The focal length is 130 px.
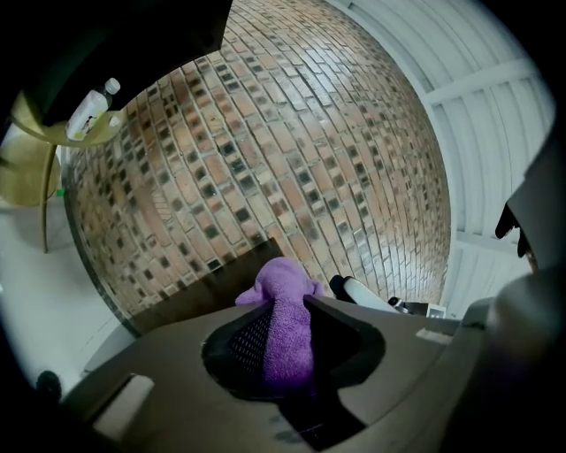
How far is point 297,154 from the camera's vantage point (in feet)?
1.395

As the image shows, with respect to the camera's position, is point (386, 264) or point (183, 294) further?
point (386, 264)

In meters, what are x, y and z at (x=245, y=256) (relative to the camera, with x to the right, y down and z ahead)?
(-0.145, 0.098, 0.444)

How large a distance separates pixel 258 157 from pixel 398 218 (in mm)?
706

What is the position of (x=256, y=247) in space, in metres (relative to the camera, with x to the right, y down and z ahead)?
(-0.104, 0.067, 0.449)

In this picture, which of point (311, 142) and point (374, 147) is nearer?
point (311, 142)

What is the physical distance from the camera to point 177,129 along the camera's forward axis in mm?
326

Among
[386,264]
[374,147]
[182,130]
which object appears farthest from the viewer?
[386,264]

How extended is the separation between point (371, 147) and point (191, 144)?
2.323ft

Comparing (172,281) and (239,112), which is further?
(172,281)

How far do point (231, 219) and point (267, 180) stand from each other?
0.583 ft

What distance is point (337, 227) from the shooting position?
500mm

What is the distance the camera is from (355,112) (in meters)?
0.436

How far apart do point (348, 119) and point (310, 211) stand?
43.2 centimetres

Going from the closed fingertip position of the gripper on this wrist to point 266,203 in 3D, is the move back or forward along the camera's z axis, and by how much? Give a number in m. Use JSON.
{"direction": "forward", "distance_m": 0.324}

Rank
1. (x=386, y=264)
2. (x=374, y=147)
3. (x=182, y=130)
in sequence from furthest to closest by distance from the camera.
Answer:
(x=386, y=264) → (x=374, y=147) → (x=182, y=130)

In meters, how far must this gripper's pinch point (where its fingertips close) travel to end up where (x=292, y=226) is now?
0.359

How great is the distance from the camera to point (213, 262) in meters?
0.430

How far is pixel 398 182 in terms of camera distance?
0.534 metres

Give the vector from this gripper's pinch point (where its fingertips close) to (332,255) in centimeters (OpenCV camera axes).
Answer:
(17.6, 5.8, 40.7)

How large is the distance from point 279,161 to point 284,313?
1.434 ft

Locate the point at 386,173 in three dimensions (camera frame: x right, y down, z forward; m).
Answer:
(0.463, -0.251, 0.512)

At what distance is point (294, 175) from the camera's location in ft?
1.432

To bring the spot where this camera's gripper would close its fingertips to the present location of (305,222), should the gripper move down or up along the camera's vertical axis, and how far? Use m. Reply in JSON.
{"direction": "up", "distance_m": 0.072}

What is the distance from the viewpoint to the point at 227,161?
386 mm

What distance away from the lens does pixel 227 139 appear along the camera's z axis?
0.373 metres

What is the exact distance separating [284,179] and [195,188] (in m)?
0.297
